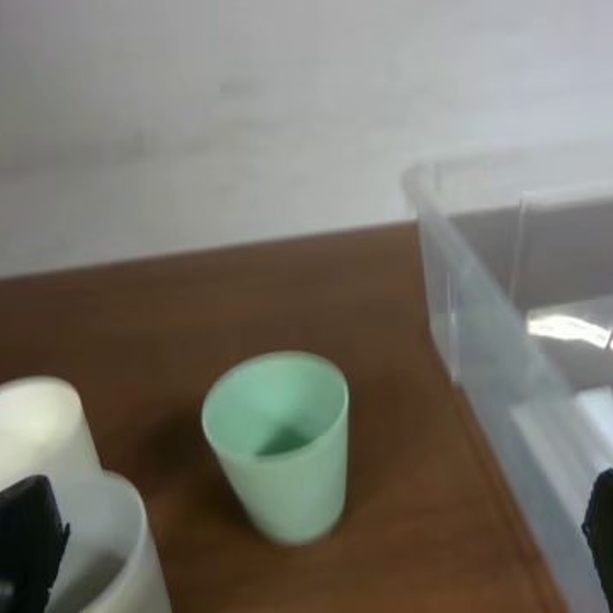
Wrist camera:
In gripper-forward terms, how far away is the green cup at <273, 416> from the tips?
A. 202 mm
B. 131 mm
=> A
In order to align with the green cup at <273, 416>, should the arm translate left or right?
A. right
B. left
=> B
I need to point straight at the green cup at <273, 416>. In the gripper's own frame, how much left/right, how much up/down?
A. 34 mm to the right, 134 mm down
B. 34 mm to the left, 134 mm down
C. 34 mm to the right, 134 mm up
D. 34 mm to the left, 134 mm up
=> B
